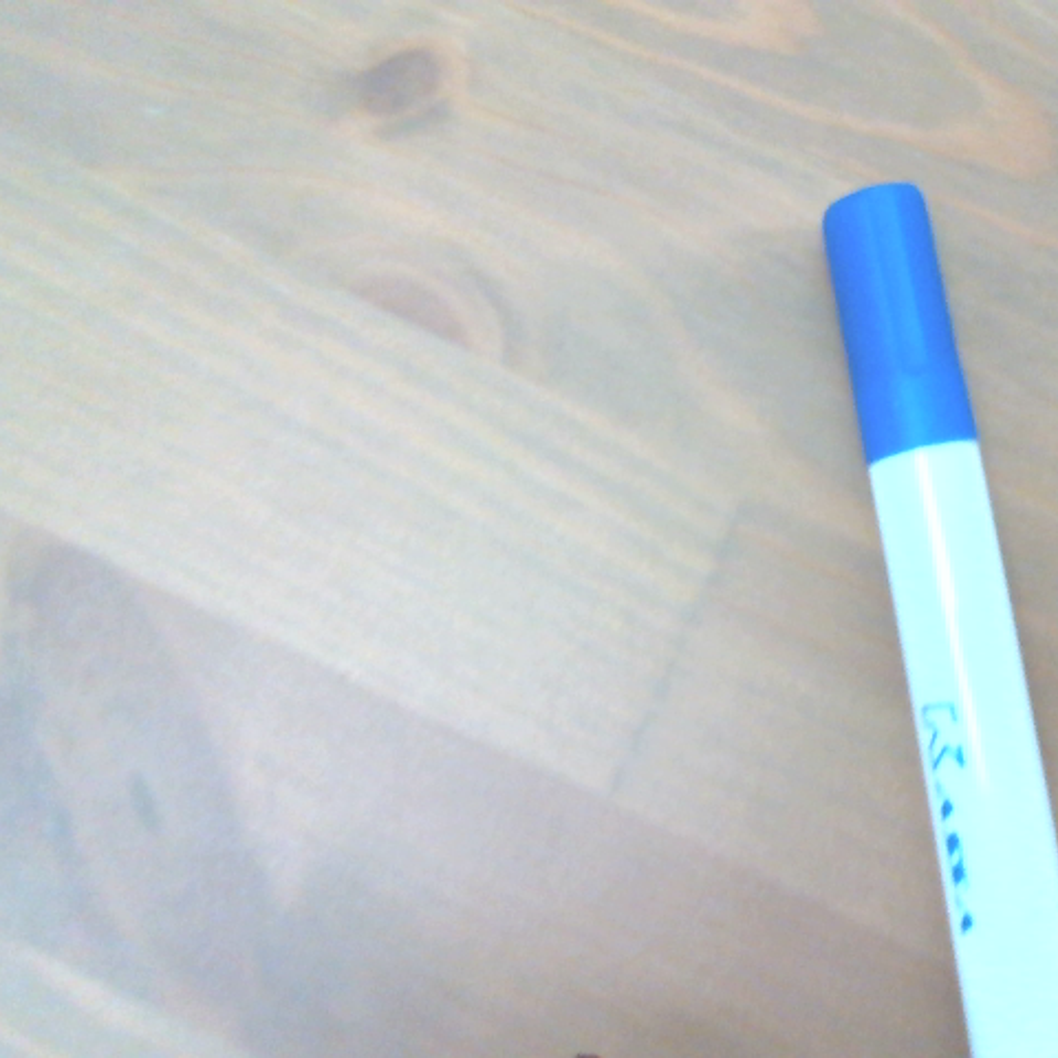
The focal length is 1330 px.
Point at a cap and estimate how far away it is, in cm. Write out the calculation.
Location: (898, 325)
Edges: (865, 187), (921, 446)
Size in the image = sqrt((921 - 865)^2 + (446 - 187)^2) = 265 px
Real size: about 3.6 cm
Distance = focal length * real size / size in the image = 1330 * 3.6 / 265 = 18.1 cm
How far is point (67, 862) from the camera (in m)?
0.171
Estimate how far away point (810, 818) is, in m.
0.178
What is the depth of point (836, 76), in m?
0.195
